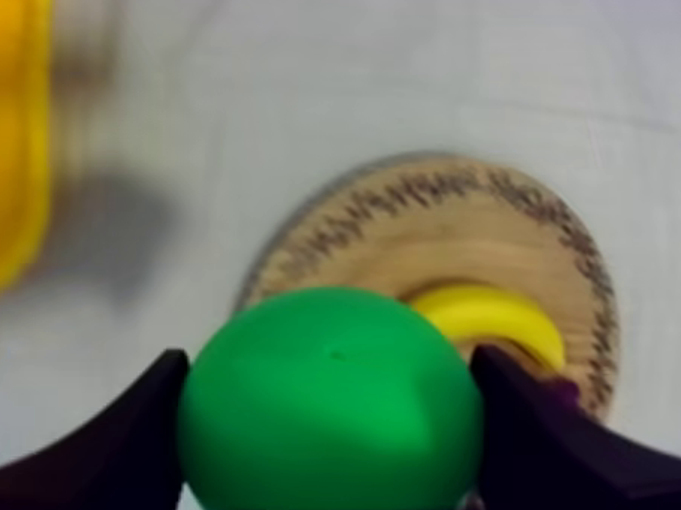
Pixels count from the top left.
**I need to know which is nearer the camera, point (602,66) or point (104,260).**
point (104,260)

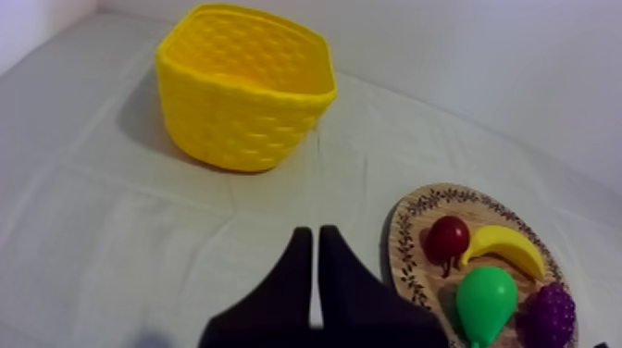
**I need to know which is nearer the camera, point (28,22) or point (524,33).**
point (28,22)

